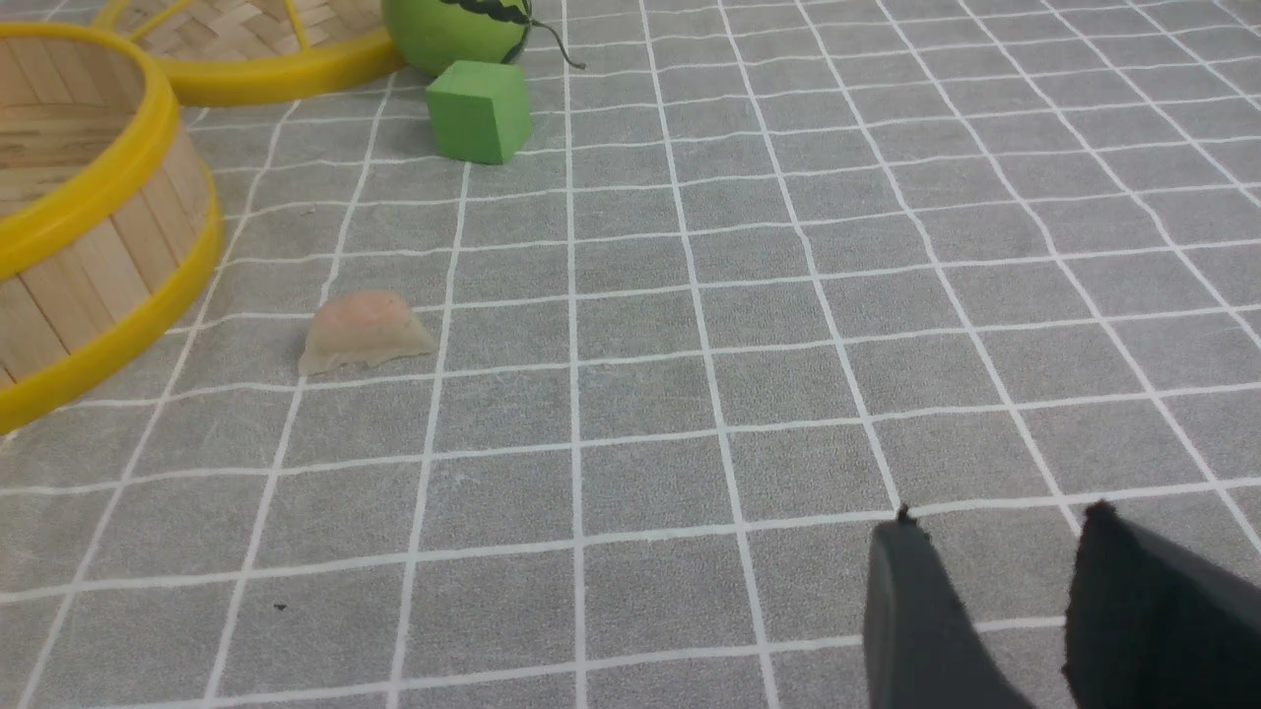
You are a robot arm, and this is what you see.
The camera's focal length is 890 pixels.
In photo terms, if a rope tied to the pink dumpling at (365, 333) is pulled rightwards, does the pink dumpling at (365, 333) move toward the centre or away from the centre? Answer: toward the centre
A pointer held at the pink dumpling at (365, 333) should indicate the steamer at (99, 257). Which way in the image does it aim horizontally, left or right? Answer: left
